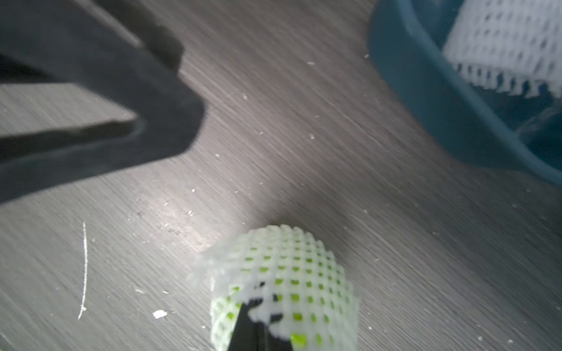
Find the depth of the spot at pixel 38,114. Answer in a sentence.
The range from the camera to the spot at pixel 38,114 is 0.175m.
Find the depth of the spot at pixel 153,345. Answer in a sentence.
The range from the camera to the spot at pixel 153,345 is 0.185m.
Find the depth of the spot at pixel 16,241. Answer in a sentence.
The range from the camera to the spot at pixel 16,241 is 0.180m.
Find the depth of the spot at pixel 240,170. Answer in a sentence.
The range from the camera to the spot at pixel 240,170 is 0.177m.
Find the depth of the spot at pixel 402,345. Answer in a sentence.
The range from the camera to the spot at pixel 402,345 is 0.184m.
